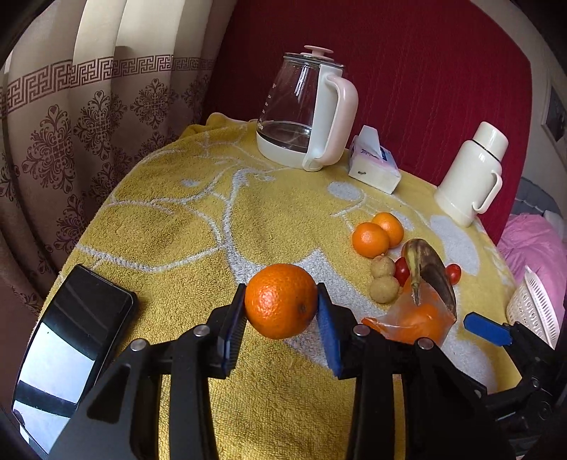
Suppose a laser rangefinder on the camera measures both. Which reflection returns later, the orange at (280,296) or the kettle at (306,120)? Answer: the kettle
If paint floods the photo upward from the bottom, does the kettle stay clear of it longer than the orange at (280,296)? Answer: yes
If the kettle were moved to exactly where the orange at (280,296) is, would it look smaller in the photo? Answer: no
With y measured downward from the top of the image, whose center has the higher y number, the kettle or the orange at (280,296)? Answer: the orange
